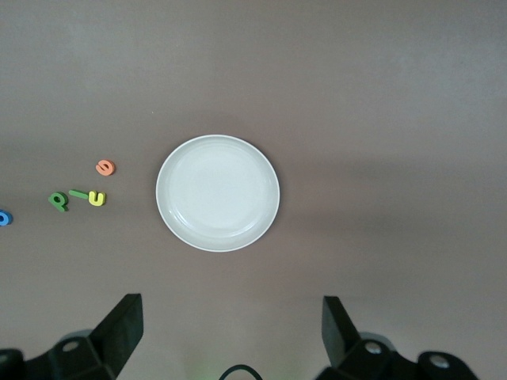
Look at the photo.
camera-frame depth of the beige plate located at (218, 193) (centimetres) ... 51.7
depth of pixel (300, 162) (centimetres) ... 50.6
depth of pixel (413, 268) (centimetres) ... 57.1
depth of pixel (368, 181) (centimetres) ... 51.9
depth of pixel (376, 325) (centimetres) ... 60.8
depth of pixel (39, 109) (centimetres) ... 47.3
